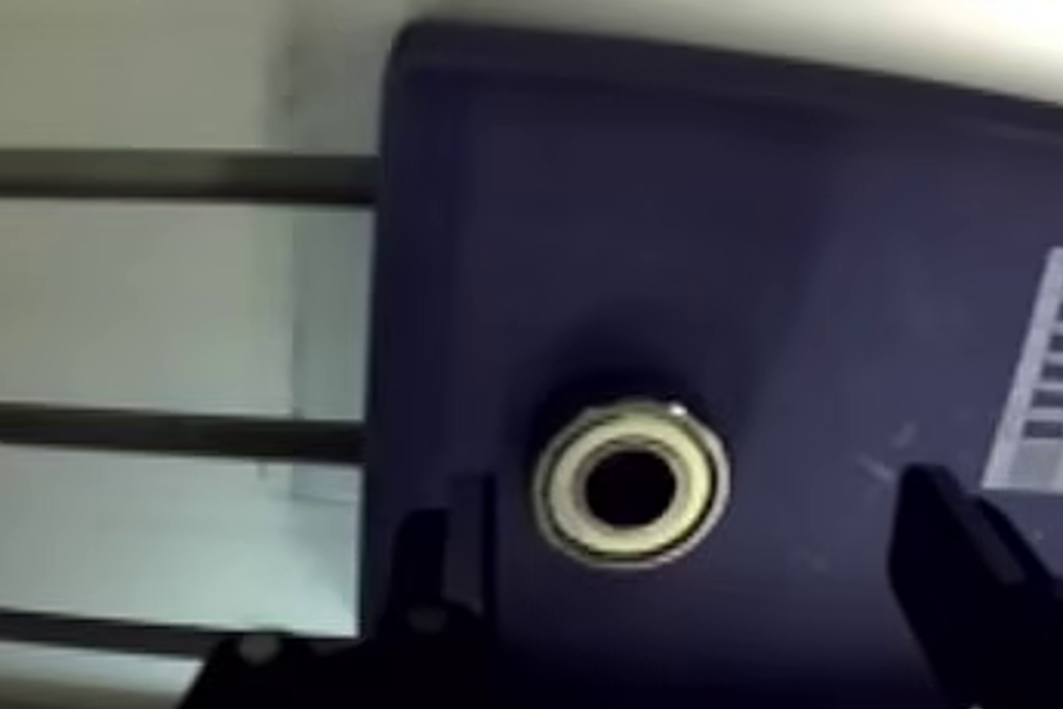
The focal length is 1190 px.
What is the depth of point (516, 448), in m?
0.210
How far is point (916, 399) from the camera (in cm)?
20.7
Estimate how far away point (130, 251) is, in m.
0.199
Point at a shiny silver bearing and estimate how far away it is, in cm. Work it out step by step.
Pixel: (630, 476)
Endpoints: (531, 485), (728, 485)
Apparent size = 728 - 531 = 197 px
True size ~ 3.4 cm
Depth = focal length * true size / apparent size = 1190 * 3.4 / 197 = 20.5 cm
